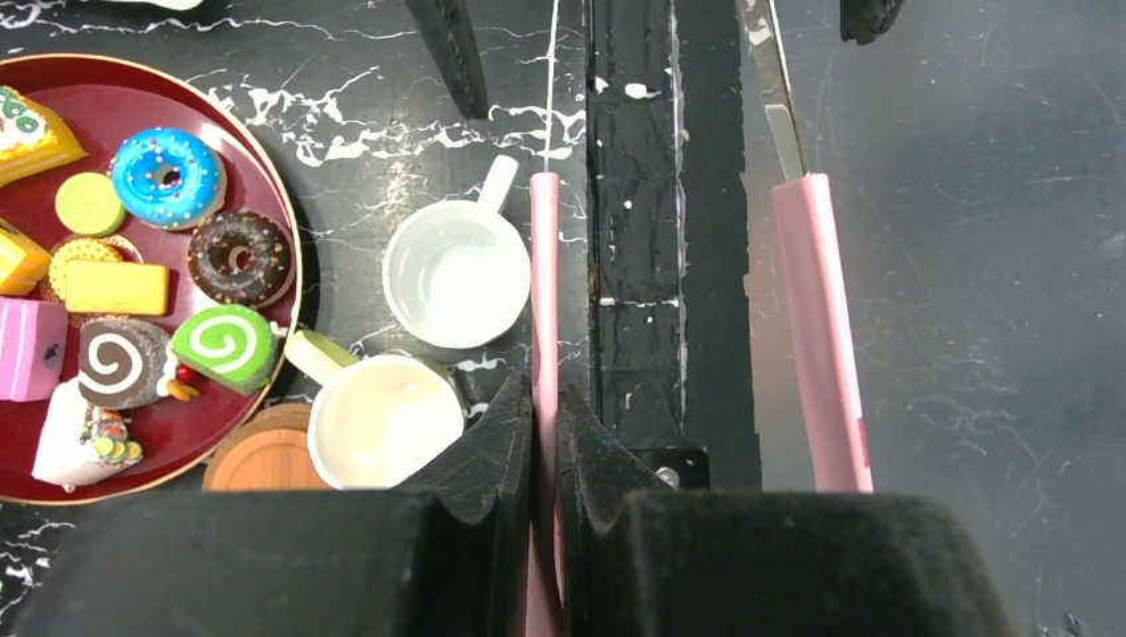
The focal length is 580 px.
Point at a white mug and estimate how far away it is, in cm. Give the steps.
Position in the image: (388, 417)
Endpoints: (311, 417), (452, 383)
Span in the image = √((452 − 311)² + (417 − 383)²) = 145 px
Actual span ≈ 7.6 cm
Depth = focal length × actual span ÷ span in the image = 580 × 7.6 ÷ 145 = 30.4 cm
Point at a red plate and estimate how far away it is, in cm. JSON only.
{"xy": [114, 98], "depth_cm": 40.6}
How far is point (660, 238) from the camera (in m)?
0.445
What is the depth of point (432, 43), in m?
0.110
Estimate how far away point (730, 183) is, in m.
0.449
